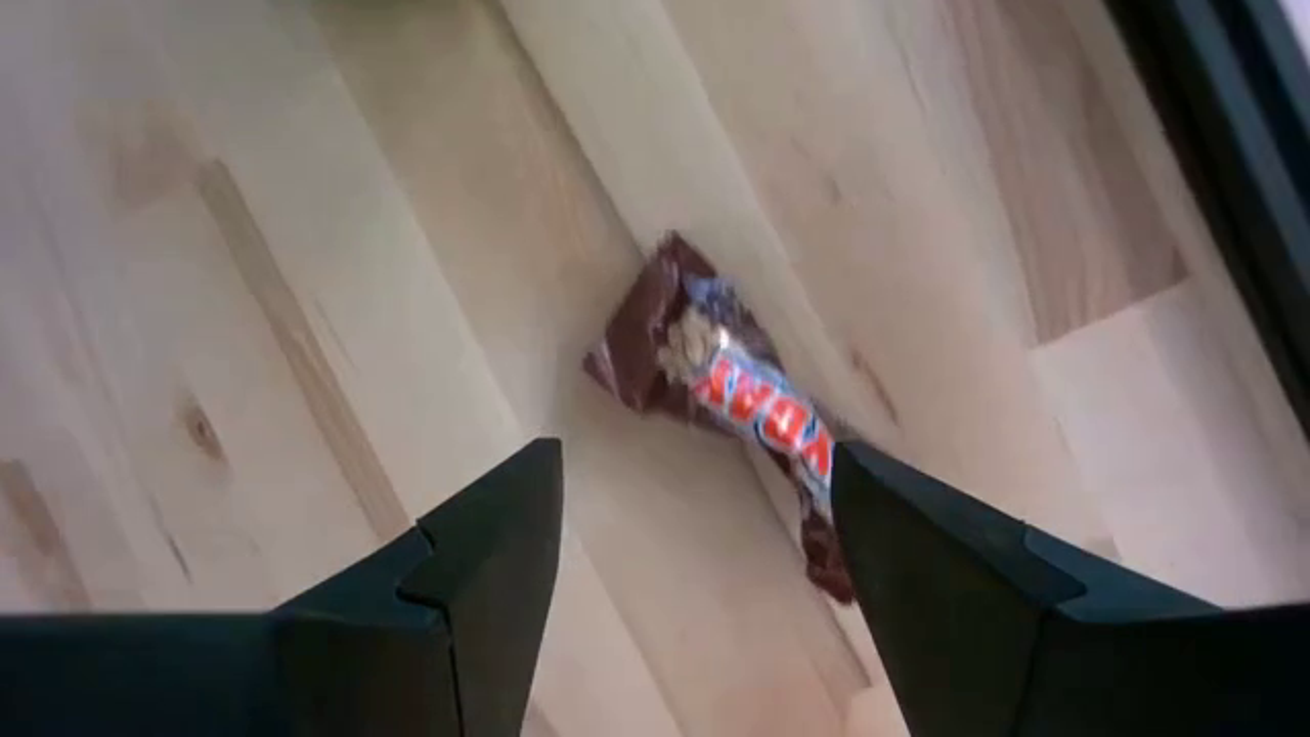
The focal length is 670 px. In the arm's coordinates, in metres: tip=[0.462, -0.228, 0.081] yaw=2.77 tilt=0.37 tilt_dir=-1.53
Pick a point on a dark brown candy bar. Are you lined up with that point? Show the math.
Dark brown candy bar: pixel (725, 408)
Where the gripper would land: (729, 437)
Offset right in the image ≈ 0.000 m
Offset up in the image ≈ 0.006 m
Image right, in the arm's axes = (cos(yaw), sin(yaw)) = (cos(2.77), sin(2.77)) = (-0.932, 0.363)
Image up, in the arm's axes = (-sin(yaw), cos(yaw)) = (-0.363, -0.932)
Move = offset right × image right + offset up × image up = 0.000 × (-0.932, 0.363) + 0.006 × (-0.363, -0.932) = (-0.002, -0.006) m
New position = tip + move = (0.462, -0.228) + (-0.002, -0.006) = (0.460, -0.234) m
Distance to move = √((-0.002)² + (-0.006)²) = 0.006 m
Lined up (within 0.02 m)? 0.006 < 0.02, so yes
